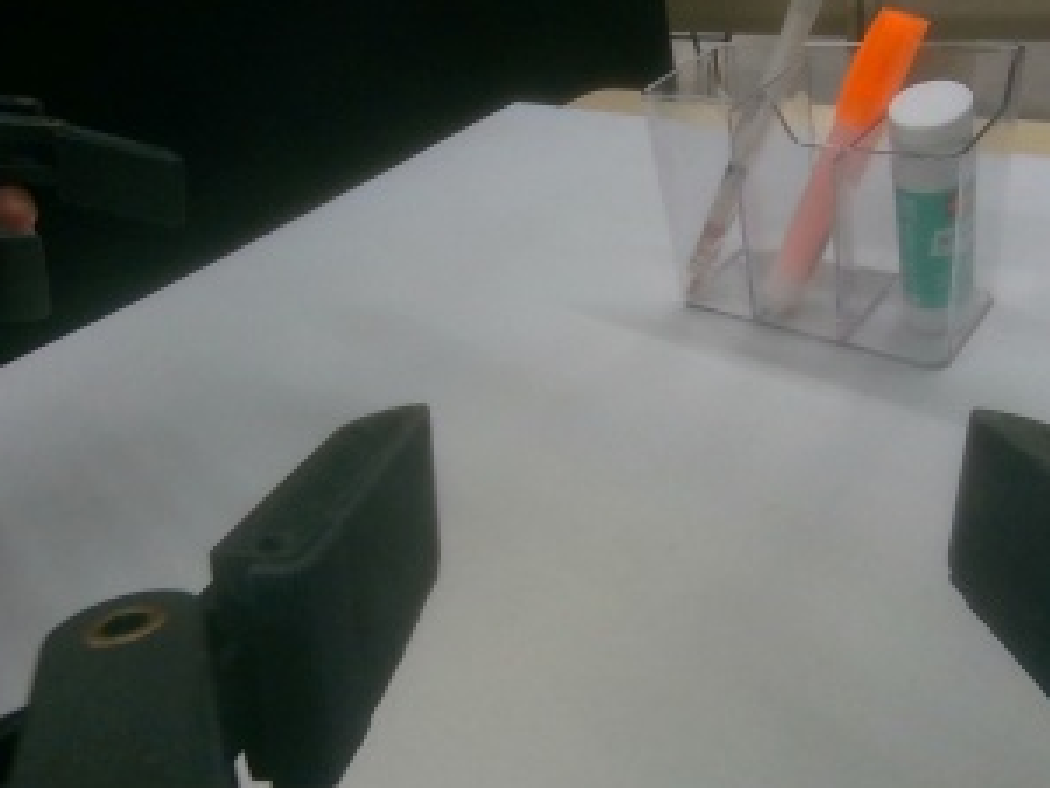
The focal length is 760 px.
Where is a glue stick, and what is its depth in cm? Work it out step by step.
Position in the image: (932, 106)
Edges: (931, 82), (931, 330)
Size in the image = 330 − 82 = 248 px
True size ≈ 8.6 cm
Distance = focal length × true size / size in the image = 760 × 8.6 / 248 = 26.4 cm
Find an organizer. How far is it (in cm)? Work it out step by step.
Position in the image: (897, 309)
Edges: (666, 204), (1002, 204)
Size in the image = 1002 − 666 = 336 px
True size ≈ 13.1 cm
Distance = focal length × true size / size in the image = 760 × 13.1 / 336 = 29.6 cm
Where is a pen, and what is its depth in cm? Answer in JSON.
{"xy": [747, 141], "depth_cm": 28.1}
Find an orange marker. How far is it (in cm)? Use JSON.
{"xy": [897, 29], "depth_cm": 26.9}
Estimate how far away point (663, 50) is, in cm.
144.6
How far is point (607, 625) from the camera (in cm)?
23.2
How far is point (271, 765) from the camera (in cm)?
6.7
